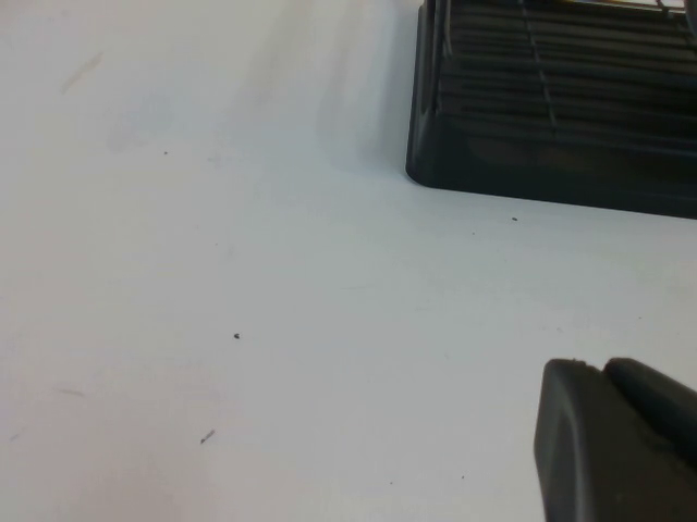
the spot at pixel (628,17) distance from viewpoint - 50.3 centimeters
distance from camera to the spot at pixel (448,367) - 29.9 centimeters
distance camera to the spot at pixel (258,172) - 40.1 centimeters
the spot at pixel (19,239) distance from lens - 36.1 centimeters
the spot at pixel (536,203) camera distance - 38.4 centimeters
